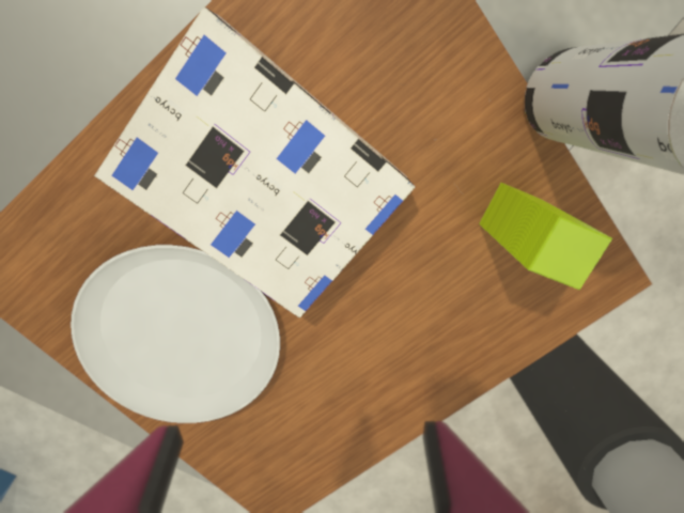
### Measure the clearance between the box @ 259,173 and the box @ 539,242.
61 mm

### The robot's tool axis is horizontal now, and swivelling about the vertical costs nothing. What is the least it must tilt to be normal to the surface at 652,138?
0 degrees

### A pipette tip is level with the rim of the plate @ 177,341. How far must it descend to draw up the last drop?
11 mm

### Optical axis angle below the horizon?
69 degrees

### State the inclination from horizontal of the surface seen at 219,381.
0 degrees

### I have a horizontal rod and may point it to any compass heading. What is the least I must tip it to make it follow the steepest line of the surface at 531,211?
90 degrees

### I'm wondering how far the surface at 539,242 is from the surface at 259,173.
153 mm

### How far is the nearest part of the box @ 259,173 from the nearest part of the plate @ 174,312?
6 mm

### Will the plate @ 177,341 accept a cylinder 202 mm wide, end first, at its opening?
nope

